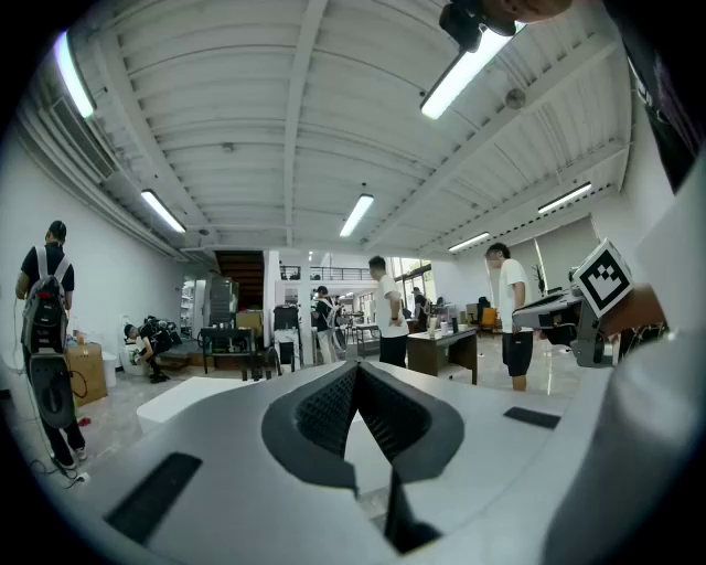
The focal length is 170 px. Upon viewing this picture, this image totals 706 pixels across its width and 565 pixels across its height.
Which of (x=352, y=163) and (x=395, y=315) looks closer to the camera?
(x=395, y=315)

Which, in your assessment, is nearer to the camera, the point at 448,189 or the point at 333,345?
the point at 448,189

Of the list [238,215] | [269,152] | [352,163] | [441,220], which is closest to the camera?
[269,152]

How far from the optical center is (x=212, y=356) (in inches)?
100.11

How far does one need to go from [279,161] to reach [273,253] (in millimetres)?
2790

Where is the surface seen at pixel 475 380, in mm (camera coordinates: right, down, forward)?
(1504, 1236, 1627)

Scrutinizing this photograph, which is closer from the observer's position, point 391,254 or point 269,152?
point 269,152

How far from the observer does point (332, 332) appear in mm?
2917

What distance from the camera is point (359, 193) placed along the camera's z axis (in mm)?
2381

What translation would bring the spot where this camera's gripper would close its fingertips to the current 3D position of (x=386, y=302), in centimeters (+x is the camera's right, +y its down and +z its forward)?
(29.3, 15.5, 144.7)

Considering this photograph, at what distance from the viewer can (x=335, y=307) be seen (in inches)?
116.97

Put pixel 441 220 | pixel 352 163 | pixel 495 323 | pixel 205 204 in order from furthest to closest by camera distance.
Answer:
pixel 495 323
pixel 441 220
pixel 205 204
pixel 352 163

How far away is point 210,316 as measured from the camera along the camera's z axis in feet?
9.444

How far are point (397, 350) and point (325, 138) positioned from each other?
2.297 metres

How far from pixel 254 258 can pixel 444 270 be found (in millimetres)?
6125

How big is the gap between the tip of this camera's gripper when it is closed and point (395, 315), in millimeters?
1426

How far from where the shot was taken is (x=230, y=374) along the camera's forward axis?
235.3cm

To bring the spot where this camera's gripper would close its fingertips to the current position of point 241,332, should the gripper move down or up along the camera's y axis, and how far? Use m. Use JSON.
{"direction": "down", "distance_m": 0.877}

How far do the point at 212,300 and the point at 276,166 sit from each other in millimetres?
3098

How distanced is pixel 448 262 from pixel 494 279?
5.522 ft

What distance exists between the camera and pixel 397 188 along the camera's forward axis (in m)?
2.274

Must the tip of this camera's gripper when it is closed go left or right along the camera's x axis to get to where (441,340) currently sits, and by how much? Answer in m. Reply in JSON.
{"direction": "right", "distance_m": 0.863}

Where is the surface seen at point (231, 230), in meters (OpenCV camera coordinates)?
(-2.558, -1.054, 2.914)

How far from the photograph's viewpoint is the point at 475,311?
15.025 ft

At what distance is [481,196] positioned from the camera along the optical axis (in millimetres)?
2343

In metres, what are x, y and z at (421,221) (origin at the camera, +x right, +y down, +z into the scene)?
(1.416, -1.265, 3.282)

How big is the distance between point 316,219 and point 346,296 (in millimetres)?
3506
